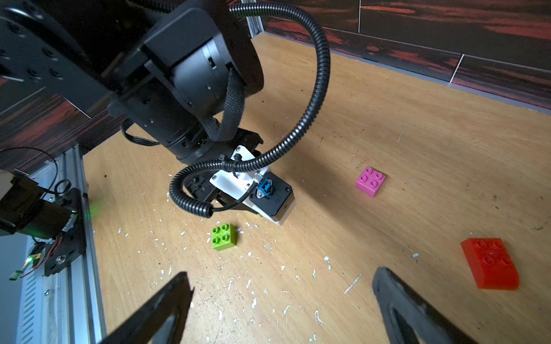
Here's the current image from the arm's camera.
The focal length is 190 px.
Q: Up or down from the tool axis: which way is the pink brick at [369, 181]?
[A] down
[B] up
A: A
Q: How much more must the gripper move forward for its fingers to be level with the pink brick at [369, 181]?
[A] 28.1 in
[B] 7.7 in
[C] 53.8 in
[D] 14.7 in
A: B
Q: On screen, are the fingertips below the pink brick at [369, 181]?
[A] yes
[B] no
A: A
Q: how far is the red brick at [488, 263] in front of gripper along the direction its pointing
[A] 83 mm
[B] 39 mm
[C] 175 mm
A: A
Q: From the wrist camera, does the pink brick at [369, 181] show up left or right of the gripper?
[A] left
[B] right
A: B
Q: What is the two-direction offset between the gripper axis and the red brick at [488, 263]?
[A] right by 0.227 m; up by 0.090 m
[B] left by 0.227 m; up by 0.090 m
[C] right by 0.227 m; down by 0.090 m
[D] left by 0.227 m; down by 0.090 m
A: C
